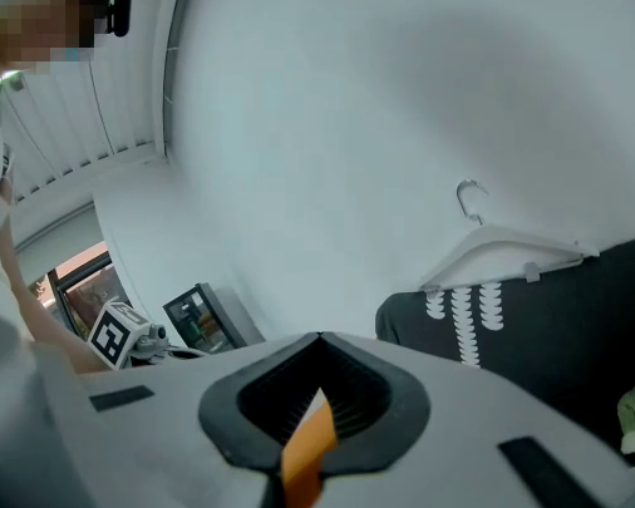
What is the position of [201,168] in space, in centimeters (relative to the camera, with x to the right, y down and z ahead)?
(-87.4, -61.7, 121.2)

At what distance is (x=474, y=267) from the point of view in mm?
330

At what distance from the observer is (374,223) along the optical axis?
476 mm

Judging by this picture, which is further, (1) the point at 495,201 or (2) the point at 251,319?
(2) the point at 251,319

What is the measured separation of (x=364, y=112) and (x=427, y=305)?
18.84 inches

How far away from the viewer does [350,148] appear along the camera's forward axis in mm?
417

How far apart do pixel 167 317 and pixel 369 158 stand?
2063 mm

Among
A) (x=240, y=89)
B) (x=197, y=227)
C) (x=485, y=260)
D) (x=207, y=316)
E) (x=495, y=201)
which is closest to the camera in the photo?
(x=495, y=201)

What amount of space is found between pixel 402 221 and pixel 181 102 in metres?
1.770

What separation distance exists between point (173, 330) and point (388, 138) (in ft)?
7.017

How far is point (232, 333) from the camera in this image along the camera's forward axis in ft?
5.057

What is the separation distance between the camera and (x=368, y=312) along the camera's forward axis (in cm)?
66.6

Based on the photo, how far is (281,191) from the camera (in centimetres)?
68.7

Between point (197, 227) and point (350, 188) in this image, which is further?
point (197, 227)

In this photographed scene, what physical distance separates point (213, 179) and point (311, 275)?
0.933m

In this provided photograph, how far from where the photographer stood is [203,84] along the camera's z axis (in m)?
0.735

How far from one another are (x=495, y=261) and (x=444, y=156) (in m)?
0.232

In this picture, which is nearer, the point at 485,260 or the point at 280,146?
the point at 485,260

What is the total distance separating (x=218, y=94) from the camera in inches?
27.05

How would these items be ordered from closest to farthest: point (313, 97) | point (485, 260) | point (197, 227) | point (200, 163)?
point (485, 260) < point (313, 97) < point (200, 163) < point (197, 227)

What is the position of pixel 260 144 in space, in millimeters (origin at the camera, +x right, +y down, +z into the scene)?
(-226, -418, 650)

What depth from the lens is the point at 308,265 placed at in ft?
2.607

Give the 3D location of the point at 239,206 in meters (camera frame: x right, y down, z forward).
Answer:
(-0.445, -0.263, 1.009)
